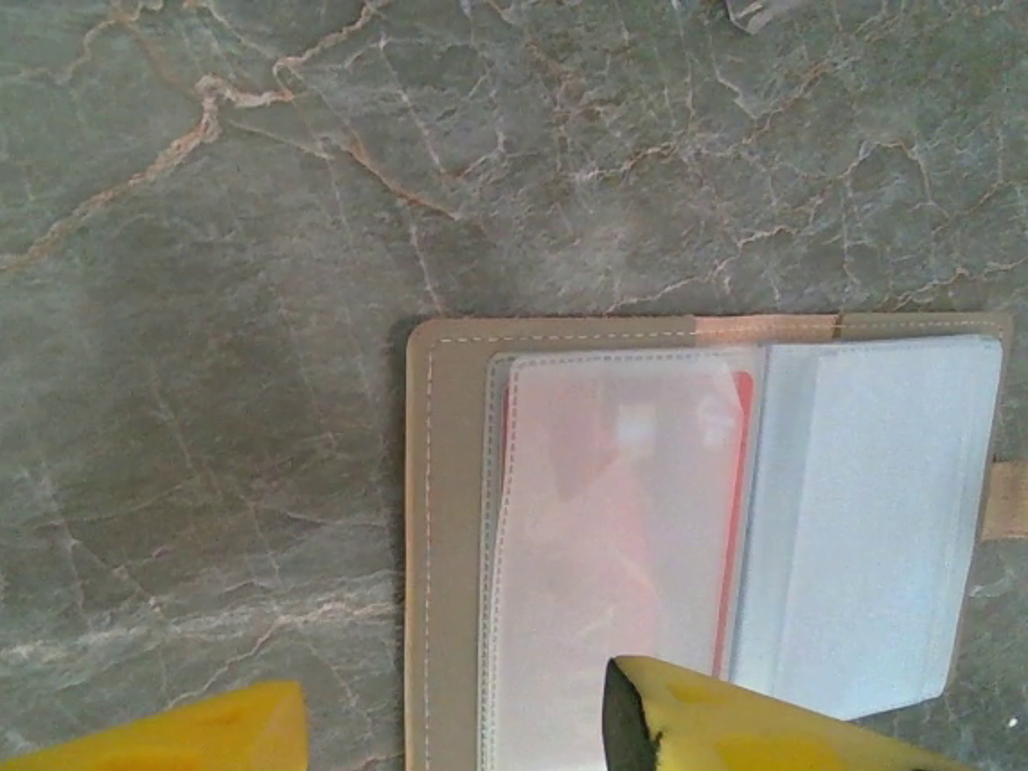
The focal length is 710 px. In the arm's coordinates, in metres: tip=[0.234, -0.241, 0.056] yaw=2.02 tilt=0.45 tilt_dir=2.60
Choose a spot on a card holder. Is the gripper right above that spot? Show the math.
Card holder: at (450, 592)
Where the gripper would land: (365, 570)
Gap right in the picture ≈ 0.014 m
Gap up in the picture ≈ -0.005 m
Picture right, in the arm's axes = (cos(yaw), sin(yaw)) = (cos(2.02), sin(2.02)) = (-0.434, 0.901)
Picture up, in the arm's axes = (-sin(yaw), cos(yaw)) = (-0.901, -0.434)
Move = gap right * picture right + gap up * picture up = 0.014 * (-0.434, 0.901) + (-0.005) * (-0.901, -0.434) = (-0.002, 0.015) m
Goal = tip + move = (0.234, -0.241) + (-0.002, 0.015) = (0.232, -0.226) m
Distance to move = sqrt((-0.002)^2 + 0.015^2) = 0.015 m
Lined up (within 0.02 m)? 0.015 < 0.02, so yes
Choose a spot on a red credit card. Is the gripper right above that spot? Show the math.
Red credit card: at (633, 522)
Where the gripper would land: (365, 570)
Gap right in the picture ≈ 0.052 m
Gap up in the picture ≈ 0.006 m
Picture right, in the arm's axes = (cos(yaw), sin(yaw)) = (cos(2.02), sin(2.02)) = (-0.434, 0.901)
Picture up, in the arm's axes = (-sin(yaw), cos(yaw)) = (-0.901, -0.434)
Move = gap right * picture right + gap up * picture up = 0.052 * (-0.434, 0.901) + 0.006 * (-0.901, -0.434) = (-0.028, 0.044) m
Goal = tip + move = (0.234, -0.241) + (-0.028, 0.044) = (0.206, -0.197) m
Distance to move = sqrt((-0.028)^2 + 0.044^2) = 0.052 m
Lined up (within 0.02 m)? 0.052 >= 0.02, so no
